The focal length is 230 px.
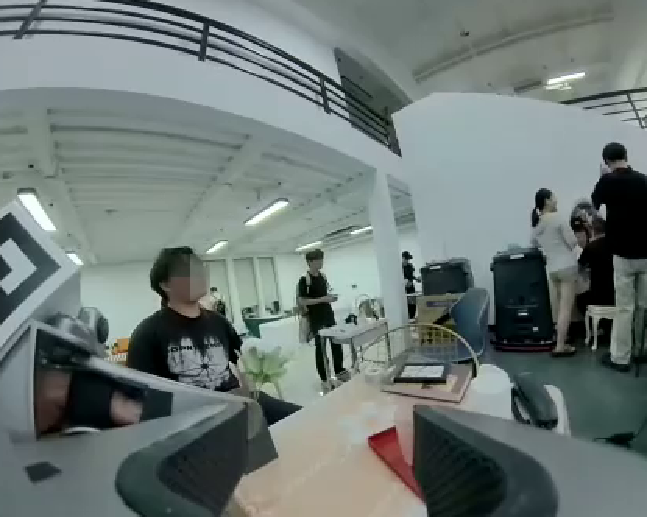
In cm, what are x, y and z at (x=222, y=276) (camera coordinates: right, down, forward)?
(-242.0, 39.7, 536.5)

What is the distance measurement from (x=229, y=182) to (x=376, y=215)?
70.18 inches

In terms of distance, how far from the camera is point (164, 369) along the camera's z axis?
73.9cm

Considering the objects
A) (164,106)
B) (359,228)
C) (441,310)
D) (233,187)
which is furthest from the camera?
(359,228)

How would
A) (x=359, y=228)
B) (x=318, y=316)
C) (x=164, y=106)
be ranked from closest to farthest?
(x=164, y=106)
(x=318, y=316)
(x=359, y=228)

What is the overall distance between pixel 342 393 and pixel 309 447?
25.5 centimetres

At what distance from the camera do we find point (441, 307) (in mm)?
2227

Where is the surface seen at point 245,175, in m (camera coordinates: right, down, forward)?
(-0.953, -1.038, 2.790)

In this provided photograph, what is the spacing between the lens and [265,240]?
5.463 m

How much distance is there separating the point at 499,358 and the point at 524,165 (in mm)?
2238

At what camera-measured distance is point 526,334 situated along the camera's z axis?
5.957 feet

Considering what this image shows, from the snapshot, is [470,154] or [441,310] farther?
[470,154]

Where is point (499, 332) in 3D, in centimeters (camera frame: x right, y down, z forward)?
(182.4, 72.4, 200.5)

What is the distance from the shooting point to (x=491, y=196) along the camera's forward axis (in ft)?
8.136

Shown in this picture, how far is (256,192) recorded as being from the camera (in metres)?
3.308

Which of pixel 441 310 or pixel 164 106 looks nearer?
pixel 164 106

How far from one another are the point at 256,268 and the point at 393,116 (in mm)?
4255

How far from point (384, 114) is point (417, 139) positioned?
1.097 m

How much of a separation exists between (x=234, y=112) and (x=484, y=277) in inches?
118.00

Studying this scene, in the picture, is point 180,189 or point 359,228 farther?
point 359,228

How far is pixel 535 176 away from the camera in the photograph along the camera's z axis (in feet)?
7.040

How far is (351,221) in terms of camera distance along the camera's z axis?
16.675 ft

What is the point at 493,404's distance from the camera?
0.324m
